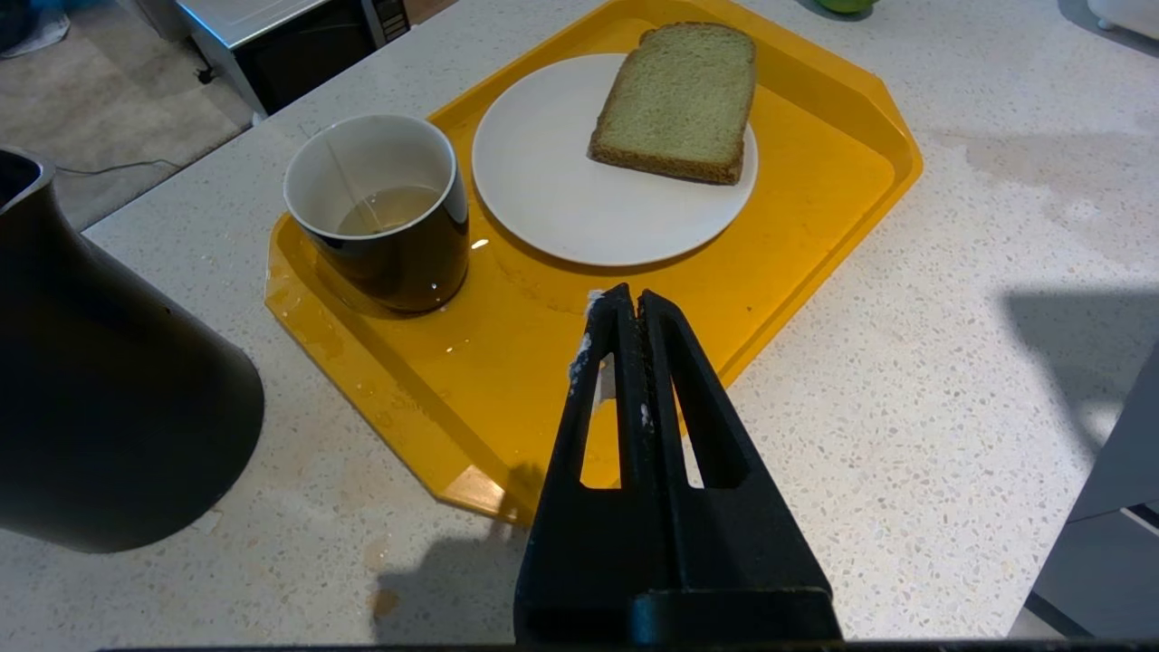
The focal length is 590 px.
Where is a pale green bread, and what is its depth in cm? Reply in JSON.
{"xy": [679, 100], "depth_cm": 42.2}
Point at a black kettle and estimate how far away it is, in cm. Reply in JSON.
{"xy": [100, 362], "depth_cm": 24.1}
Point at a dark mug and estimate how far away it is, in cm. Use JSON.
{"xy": [379, 214], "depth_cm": 36.1}
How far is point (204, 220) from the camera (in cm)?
41.9
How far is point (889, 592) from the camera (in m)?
0.296
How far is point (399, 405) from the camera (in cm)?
31.9
